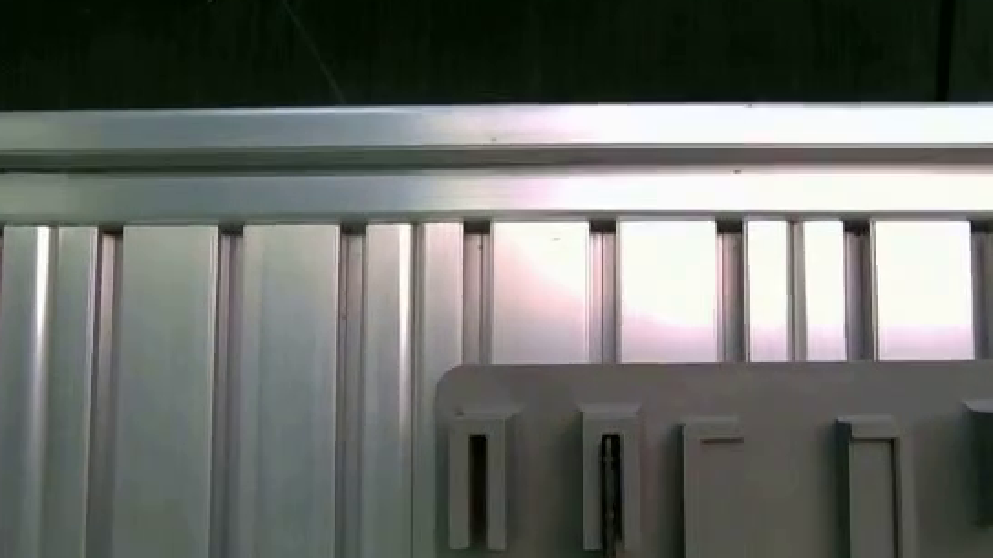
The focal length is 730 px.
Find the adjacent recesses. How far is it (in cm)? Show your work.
Position in the image: (714, 527)
Endpoints: (683, 525), (743, 525)
Size in pixels = 743 - 683 = 60 px
Real size ~ 1.8 cm
Depth = focal length * real size / size in pixels = 730 * 1.8 / 60 = 21.9 cm
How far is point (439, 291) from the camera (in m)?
0.23
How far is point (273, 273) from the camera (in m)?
0.23
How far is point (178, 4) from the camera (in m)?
1.03
